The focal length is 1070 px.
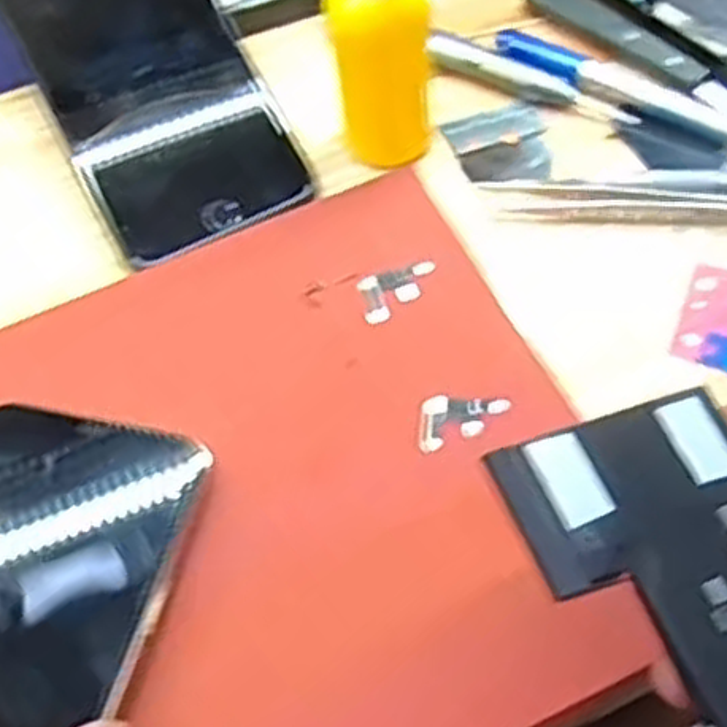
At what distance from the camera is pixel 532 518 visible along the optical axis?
0.244 m

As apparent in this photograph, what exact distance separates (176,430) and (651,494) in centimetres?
15.2

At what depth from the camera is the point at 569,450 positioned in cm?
25.3

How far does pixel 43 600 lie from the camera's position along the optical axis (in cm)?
30.1

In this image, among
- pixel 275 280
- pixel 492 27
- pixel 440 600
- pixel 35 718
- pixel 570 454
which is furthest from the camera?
pixel 492 27

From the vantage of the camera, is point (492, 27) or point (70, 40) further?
point (492, 27)

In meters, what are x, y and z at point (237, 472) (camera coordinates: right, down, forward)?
(-0.039, 0.033, 0.331)

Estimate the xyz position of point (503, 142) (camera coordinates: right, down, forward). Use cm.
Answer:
(5.3, -8.4, 40.6)

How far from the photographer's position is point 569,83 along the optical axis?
41.2 centimetres

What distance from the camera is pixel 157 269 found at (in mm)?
377

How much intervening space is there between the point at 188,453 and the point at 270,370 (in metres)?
0.039

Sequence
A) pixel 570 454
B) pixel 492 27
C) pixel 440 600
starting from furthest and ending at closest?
pixel 492 27, pixel 440 600, pixel 570 454

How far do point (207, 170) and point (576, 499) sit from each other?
0.670 feet

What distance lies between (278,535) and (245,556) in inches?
0.46

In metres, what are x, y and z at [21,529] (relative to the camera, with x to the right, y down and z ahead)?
(-0.100, 0.049, 0.315)

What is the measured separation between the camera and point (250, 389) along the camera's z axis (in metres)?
0.346

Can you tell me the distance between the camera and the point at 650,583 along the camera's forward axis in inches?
9.47

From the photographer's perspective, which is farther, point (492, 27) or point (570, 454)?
point (492, 27)

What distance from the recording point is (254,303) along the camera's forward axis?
365mm

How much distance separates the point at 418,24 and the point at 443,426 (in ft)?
0.442

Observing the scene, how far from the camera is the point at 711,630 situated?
0.780 feet

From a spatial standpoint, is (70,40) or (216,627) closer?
(216,627)

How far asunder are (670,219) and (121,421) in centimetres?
20.2
